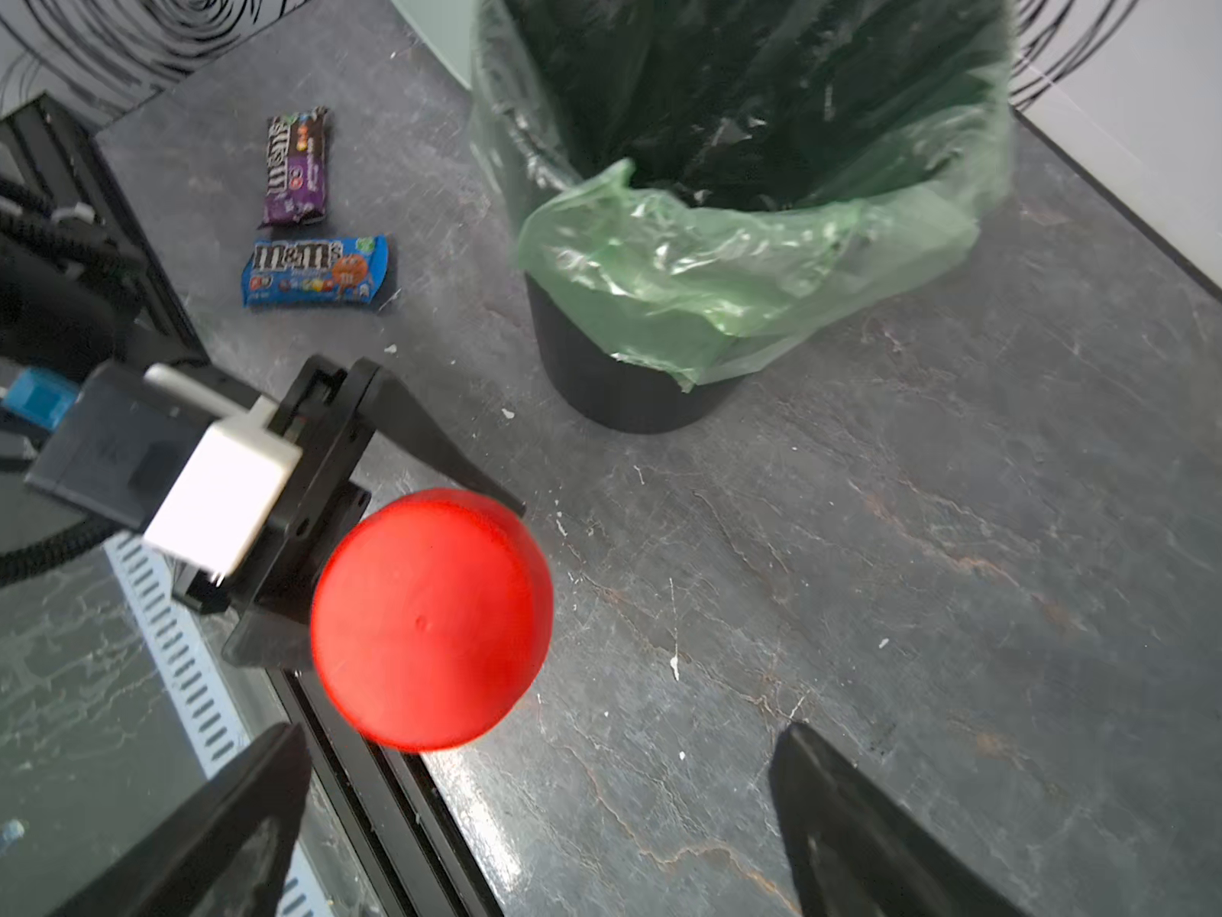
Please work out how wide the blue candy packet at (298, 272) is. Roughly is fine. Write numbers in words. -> two inches
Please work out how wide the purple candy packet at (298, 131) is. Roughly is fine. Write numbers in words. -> two inches
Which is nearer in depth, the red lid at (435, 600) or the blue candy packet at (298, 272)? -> the red lid
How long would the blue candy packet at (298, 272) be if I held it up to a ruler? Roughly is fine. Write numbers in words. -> five inches
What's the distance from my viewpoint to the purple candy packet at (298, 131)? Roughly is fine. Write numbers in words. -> nineteen inches
